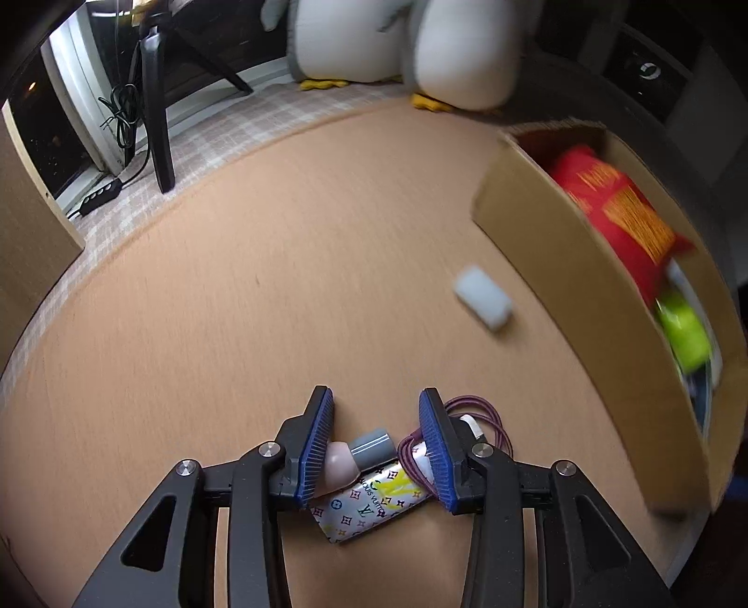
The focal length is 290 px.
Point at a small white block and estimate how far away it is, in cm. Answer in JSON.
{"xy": [484, 304], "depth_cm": 13.8}
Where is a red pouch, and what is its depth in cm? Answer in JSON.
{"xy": [603, 201], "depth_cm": 10.5}
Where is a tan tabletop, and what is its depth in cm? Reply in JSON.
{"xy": [234, 328], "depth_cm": 13.8}
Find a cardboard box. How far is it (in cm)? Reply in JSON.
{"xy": [538, 234], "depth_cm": 12.5}
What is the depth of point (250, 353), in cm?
13.3
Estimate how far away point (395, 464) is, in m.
0.107
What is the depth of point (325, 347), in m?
0.136
